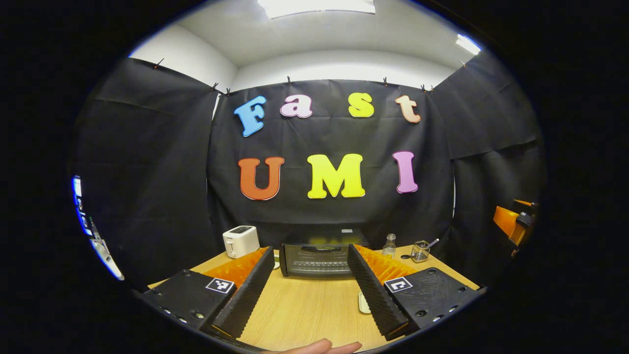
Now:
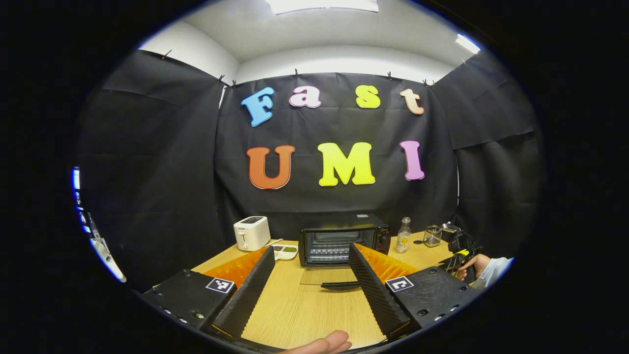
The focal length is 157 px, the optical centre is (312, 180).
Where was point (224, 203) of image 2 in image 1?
[217, 211]
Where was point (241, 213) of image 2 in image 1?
[233, 222]
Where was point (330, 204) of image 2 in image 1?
[319, 217]
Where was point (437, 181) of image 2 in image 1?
[432, 193]
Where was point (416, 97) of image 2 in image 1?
[413, 104]
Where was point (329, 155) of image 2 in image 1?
[319, 167]
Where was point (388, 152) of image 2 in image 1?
[380, 164]
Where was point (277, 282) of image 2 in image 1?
hidden
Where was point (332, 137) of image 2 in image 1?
[322, 149]
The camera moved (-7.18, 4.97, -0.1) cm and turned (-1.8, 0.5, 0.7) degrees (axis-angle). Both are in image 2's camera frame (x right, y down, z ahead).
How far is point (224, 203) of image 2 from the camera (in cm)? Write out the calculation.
Match in image 1: (217, 211)
Lens distortion: too large to triangulate
Depth by eye ≈ 92.8 cm
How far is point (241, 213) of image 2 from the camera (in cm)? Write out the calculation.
Match in image 1: (233, 222)
Lens distortion: too large to triangulate
Depth by eye ≈ 92.5 cm
